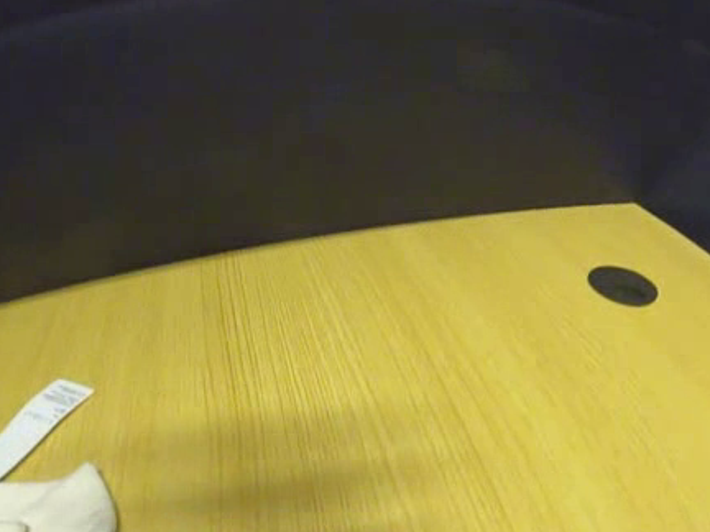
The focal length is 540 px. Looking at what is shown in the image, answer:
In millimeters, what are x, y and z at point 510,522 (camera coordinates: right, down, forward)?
(79, 127, 212)

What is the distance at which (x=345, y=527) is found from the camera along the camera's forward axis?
0.704ft

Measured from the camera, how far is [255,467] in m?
0.251

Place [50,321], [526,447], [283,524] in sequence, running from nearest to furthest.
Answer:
[283,524]
[526,447]
[50,321]

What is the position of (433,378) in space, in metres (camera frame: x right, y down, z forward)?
(0.048, 0.074, 0.309)

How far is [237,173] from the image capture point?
1.259 ft

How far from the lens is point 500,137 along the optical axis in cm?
44.2

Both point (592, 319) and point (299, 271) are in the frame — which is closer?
point (592, 319)

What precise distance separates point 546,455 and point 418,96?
0.293 meters

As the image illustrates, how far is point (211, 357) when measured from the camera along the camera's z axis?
33.7 cm

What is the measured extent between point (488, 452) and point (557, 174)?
34.7 centimetres

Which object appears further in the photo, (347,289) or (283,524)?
(347,289)

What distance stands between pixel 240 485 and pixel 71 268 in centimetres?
26.9

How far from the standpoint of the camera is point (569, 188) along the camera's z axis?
1.687 feet

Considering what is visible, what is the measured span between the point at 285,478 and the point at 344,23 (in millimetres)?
325

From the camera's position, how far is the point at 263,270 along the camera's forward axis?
0.432 m

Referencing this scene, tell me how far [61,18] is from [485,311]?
0.351 m

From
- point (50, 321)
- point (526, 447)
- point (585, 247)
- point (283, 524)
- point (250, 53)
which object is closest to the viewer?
point (283, 524)

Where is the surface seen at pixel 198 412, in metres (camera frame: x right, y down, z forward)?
(-0.091, 0.097, 0.289)

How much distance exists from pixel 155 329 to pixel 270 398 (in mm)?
125

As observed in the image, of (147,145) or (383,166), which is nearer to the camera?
(147,145)

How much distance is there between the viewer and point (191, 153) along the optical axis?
0.356 meters

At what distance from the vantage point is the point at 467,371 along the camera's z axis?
31.4cm
